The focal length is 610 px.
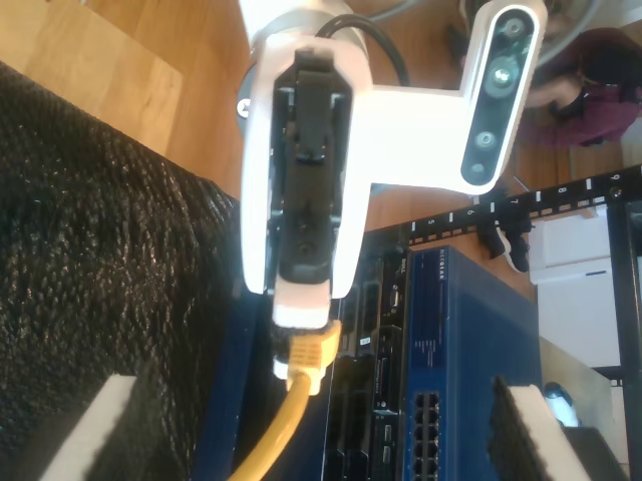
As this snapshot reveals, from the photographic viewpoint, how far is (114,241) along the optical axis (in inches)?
22.01

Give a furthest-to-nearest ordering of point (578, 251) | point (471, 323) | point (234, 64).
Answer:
point (578, 251) → point (234, 64) → point (471, 323)

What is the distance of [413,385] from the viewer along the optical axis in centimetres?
56.9

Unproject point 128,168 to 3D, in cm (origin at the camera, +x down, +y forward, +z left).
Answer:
(-6.6, 58.4, 19.0)

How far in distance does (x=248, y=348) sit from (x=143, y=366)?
0.174 meters

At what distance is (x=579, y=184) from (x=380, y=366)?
0.809 ft

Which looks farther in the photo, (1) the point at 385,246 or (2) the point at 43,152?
(1) the point at 385,246

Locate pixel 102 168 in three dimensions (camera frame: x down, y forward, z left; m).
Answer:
(-0.063, 0.562, 0.206)

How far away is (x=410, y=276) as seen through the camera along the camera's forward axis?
2.031ft

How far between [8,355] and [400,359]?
1.094ft

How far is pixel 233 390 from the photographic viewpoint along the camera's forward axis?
2.289 feet

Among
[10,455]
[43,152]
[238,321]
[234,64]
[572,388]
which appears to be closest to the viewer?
[10,455]

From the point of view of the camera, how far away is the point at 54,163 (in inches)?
20.71

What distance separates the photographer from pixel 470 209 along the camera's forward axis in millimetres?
620

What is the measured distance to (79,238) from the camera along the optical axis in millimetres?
534

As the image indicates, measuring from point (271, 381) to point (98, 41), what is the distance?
438 mm

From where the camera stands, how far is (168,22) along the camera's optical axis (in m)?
1.782

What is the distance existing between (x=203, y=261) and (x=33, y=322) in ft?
0.596

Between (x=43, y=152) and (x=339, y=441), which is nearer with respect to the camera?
(x=43, y=152)

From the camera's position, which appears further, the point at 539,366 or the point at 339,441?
the point at 539,366

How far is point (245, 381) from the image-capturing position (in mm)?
716

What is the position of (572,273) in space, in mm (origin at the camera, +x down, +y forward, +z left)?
(171, 2984, -1183)

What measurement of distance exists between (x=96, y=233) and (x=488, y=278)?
0.395 metres
